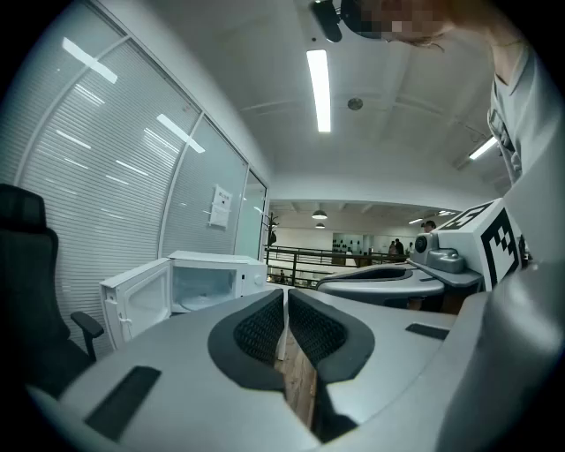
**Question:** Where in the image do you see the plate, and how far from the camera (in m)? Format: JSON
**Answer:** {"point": [201, 297], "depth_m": 0.56}

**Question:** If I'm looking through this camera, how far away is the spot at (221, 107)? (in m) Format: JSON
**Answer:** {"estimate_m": 1.24}

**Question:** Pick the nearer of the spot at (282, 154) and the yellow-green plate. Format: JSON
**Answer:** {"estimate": null}

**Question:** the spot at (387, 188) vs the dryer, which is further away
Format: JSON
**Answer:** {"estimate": null}

